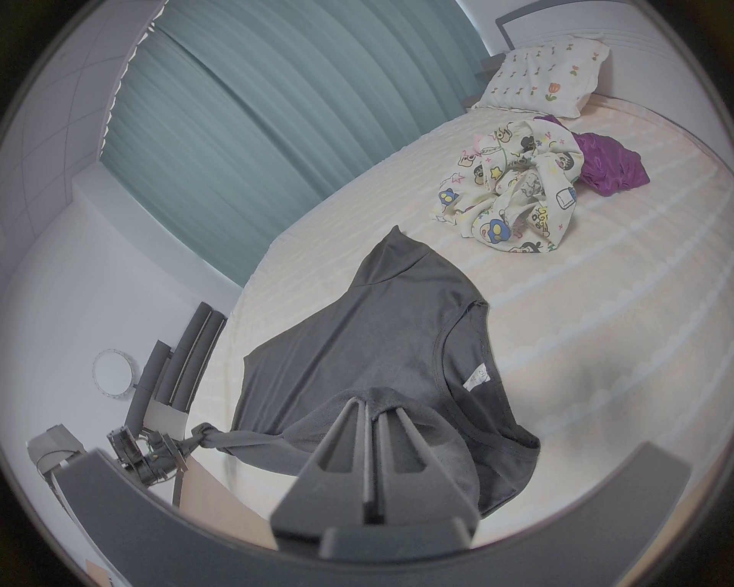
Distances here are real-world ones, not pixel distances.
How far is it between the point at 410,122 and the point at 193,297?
270.0cm

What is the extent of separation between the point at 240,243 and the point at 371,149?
1610mm

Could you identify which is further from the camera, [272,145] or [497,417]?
[272,145]

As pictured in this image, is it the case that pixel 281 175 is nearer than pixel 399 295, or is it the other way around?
pixel 399 295

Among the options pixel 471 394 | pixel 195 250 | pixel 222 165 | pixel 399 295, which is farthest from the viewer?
pixel 195 250

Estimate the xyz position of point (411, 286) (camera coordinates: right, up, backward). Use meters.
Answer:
(0.072, 0.010, -0.316)

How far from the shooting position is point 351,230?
2.012 feet

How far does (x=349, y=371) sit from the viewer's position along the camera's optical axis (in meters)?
0.292

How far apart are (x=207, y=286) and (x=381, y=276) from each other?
100.04 inches

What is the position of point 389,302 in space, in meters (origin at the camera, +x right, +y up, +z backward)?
(0.037, -0.015, -0.326)

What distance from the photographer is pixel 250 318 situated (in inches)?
28.75

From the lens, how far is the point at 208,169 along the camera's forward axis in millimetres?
1261

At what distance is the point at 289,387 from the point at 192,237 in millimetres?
2434

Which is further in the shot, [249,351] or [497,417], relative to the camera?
[249,351]

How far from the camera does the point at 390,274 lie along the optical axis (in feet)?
1.169

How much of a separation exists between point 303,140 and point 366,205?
1.034 m

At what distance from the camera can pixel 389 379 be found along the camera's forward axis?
0.242m

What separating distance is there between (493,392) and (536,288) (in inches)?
5.34

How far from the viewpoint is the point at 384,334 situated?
0.970ft

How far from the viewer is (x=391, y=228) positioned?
1.548 ft

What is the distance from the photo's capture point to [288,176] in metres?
1.386

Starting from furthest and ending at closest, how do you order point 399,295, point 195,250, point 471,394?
point 195,250 → point 399,295 → point 471,394

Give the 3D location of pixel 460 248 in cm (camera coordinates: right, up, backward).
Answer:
(15.3, 7.4, -30.6)
